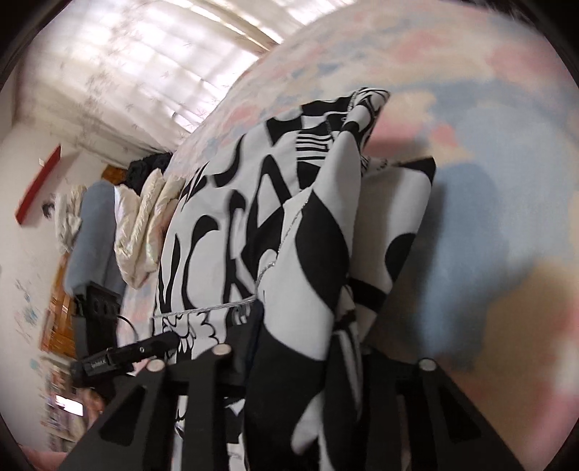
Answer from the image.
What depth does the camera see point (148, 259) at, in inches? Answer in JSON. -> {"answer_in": 18.8}
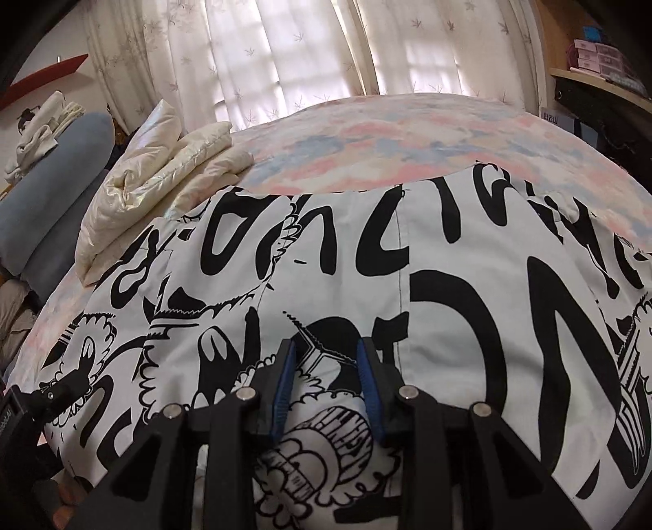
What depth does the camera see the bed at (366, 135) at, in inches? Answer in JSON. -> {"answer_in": 16.5}
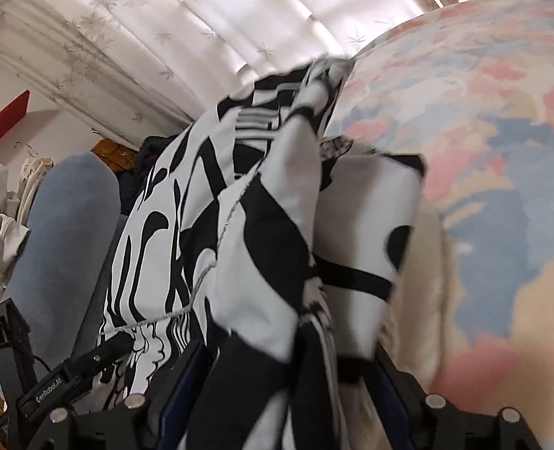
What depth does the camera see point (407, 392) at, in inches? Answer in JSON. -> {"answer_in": 2.7}
